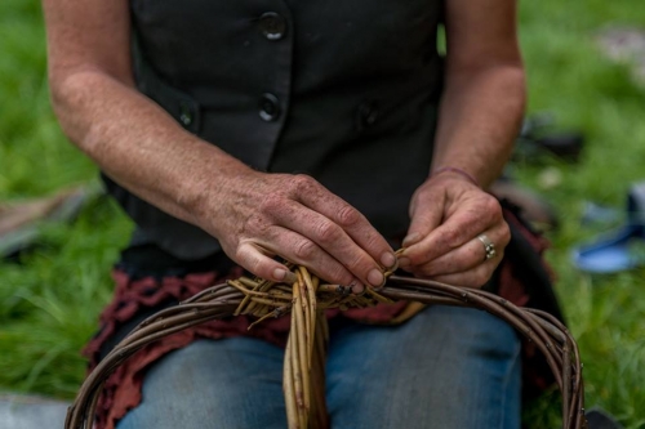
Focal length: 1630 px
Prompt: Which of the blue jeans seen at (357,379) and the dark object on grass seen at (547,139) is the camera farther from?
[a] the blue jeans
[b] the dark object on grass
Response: b

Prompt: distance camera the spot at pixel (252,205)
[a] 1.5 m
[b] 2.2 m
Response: a

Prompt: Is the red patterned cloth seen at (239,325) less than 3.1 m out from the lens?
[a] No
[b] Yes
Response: b

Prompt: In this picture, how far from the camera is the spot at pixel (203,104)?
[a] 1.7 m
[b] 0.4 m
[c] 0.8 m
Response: a

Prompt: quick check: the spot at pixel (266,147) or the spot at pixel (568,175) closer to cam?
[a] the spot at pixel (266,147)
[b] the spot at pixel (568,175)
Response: a

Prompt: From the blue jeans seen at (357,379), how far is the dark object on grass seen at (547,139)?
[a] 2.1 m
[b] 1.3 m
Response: b

